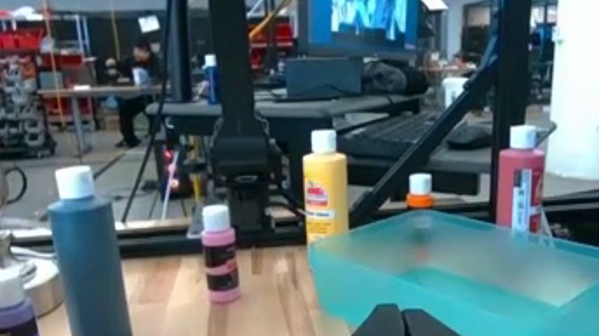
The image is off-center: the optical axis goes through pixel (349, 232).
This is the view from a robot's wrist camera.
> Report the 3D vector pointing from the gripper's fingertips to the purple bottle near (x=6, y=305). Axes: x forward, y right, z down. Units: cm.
[31.2, -26.9, 3.7]
